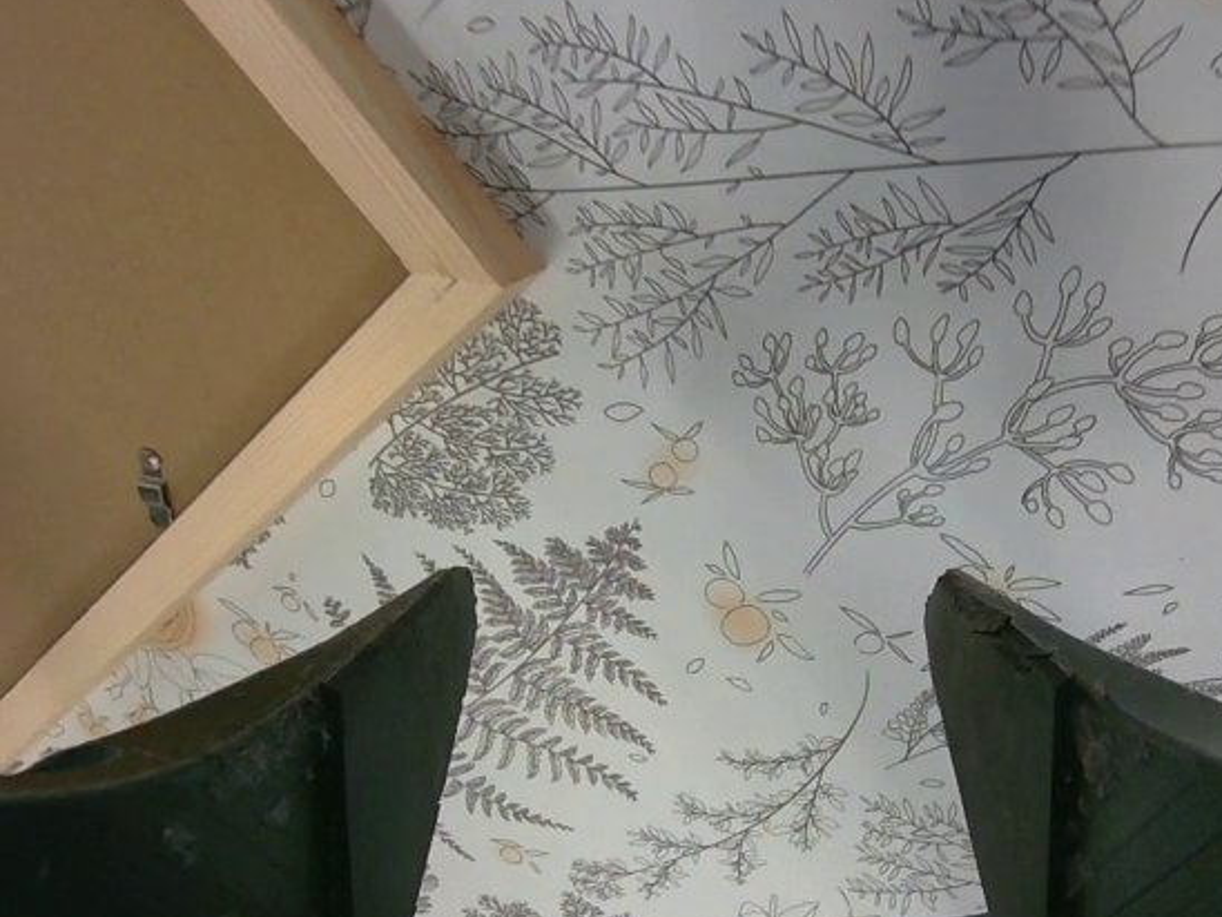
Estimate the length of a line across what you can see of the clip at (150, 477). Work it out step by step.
Actual span: about 2.3 cm
Opposite edges: (144, 449), (163, 530)
Apparent span = sqrt((163 - 144)^2 + (530 - 449)^2) = 83 px
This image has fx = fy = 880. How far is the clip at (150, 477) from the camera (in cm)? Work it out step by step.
Depth = focal length * actual span / apparent span = 880 * 2.3 / 83 = 24.4 cm
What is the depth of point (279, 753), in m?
0.082
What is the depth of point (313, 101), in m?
0.168
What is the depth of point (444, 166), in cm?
18.1
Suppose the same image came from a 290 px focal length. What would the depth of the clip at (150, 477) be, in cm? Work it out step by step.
Depth = focal length * actual span / apparent span = 290 * 2.3 / 83 = 8.0 cm
